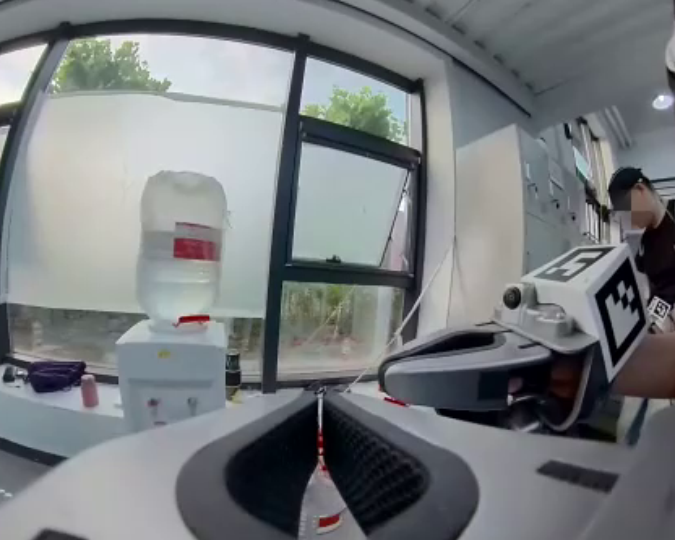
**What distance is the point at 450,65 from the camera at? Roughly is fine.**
1.4m from the camera.

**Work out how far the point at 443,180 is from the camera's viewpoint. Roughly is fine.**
Looks like 1.4m.

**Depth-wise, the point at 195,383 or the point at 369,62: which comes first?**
Going with the point at 195,383.

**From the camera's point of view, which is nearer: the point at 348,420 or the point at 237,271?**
The nearer one is the point at 348,420.

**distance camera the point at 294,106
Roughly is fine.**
It's 1.2m away.

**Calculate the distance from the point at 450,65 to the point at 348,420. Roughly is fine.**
roughly 2.1m

